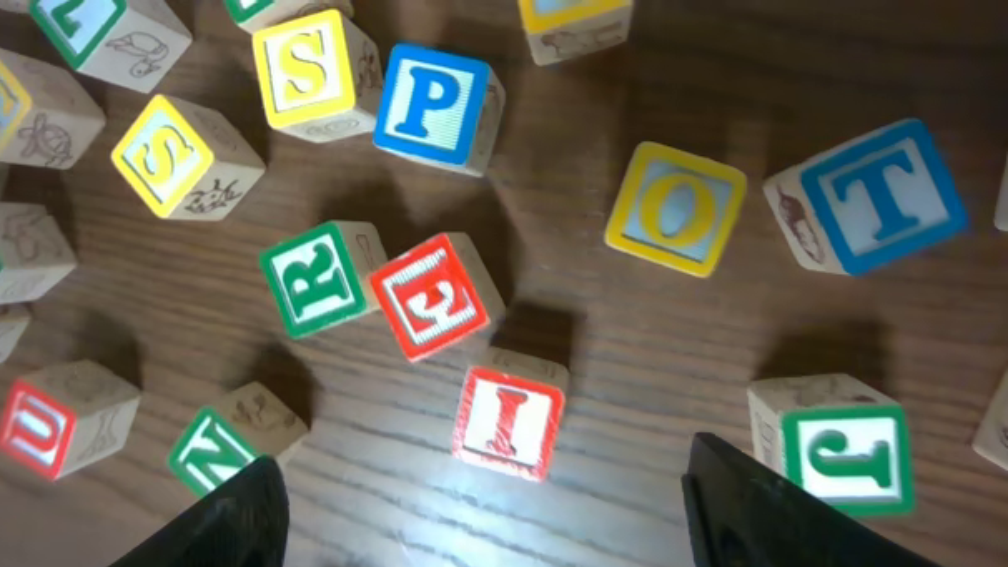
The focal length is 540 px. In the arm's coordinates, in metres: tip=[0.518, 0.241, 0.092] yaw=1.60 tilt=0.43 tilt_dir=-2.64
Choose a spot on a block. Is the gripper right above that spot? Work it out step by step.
Block: pixel (188, 163)
Where the gripper would land: (516, 405)
Gap right in the picture: about -0.106 m
Gap up in the picture: about 0.073 m
Picture right, in the arm's axes = (cos(yaw), sin(yaw)) = (cos(1.60), sin(1.60)) = (-0.029, 1.000)
Picture up, in the arm's axes = (-sin(yaw), cos(yaw)) = (-1.000, -0.029)
Move = gap right * picture right + gap up * picture up = -0.106 * (-0.029, 1.000) + 0.073 * (-1.000, -0.029) = (-0.070, -0.108) m
New position = tip + move = (0.518, 0.241) + (-0.070, -0.108) = (0.448, 0.133) m
Length of the move = sqrt((-0.070)^2 + (-0.108)^2) = 0.129 m
Lined up (within 0.02 m)? 0.129 >= 0.02, so no
